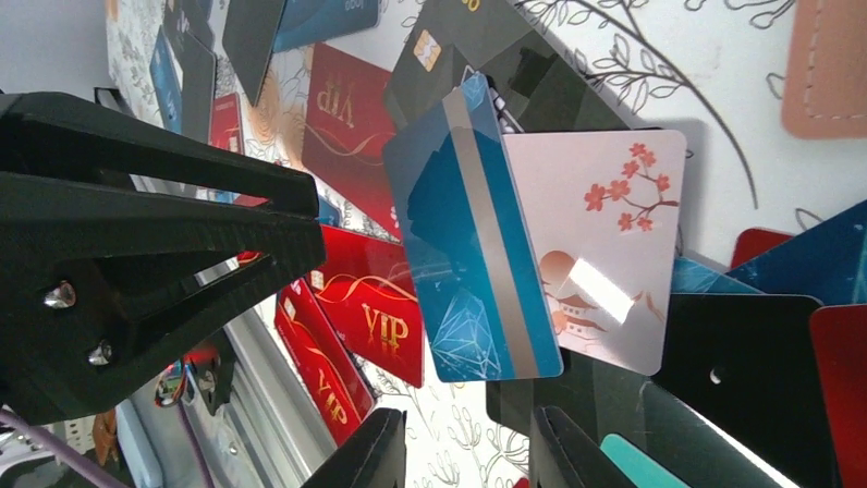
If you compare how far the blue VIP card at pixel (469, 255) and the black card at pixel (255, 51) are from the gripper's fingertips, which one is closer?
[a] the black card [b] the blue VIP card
b

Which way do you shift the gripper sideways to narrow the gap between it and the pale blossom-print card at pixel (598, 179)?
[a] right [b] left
a

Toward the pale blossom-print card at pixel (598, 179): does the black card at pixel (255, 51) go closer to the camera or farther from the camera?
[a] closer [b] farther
a

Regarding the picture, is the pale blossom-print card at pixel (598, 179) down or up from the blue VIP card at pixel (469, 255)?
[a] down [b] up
b

